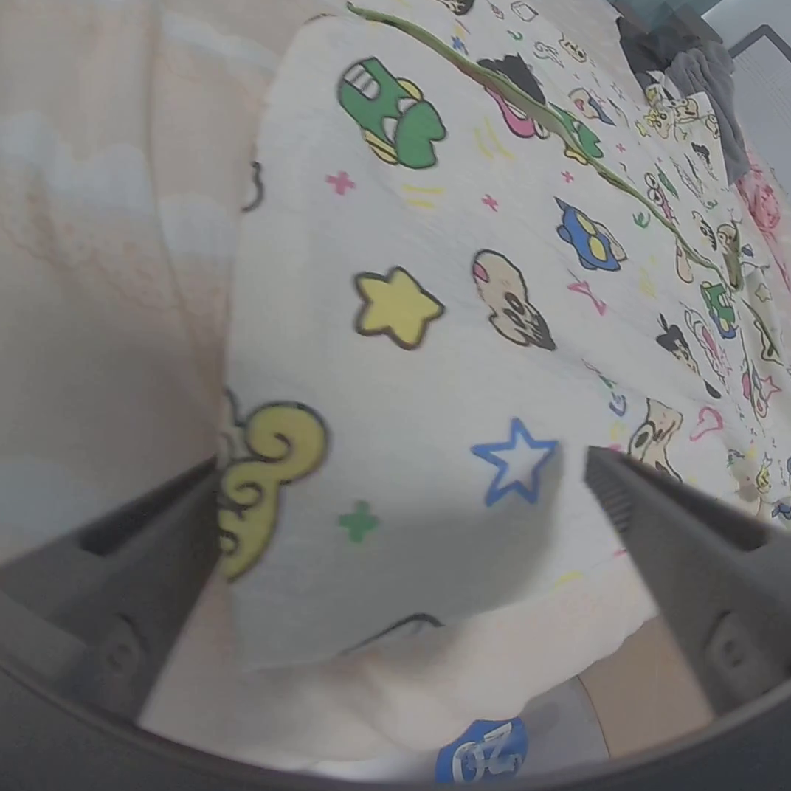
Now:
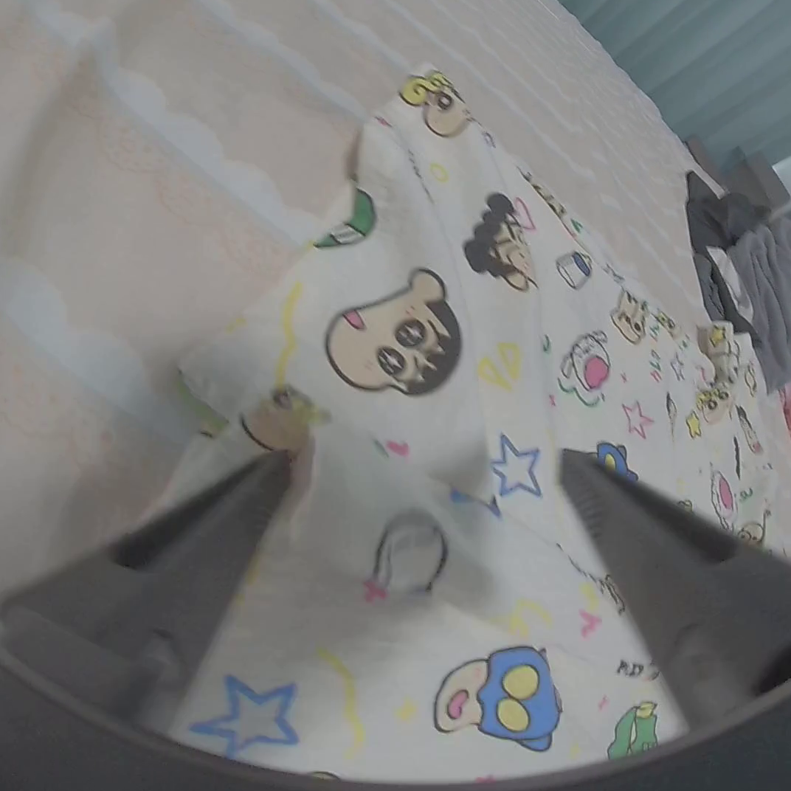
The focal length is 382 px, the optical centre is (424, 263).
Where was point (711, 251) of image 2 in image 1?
[650, 72]
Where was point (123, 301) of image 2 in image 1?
[259, 26]
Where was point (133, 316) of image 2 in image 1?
[269, 33]
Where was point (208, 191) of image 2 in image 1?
out of view
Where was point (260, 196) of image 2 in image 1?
out of view
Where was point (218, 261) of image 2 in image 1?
[309, 13]
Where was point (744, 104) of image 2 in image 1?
out of view
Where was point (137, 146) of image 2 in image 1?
out of view
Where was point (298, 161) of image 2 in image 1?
out of view
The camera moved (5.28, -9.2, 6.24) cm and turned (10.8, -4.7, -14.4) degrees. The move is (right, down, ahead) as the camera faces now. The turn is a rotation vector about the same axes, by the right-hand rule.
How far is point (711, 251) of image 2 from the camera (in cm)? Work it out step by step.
Match in image 1: (650, 72)
Lens distortion: too large to triangulate
Estimated depth: about 51.7 cm
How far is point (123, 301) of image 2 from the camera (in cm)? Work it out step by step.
Match in image 1: (259, 26)
Lens distortion: too large to triangulate
Estimated depth: about 9.1 cm
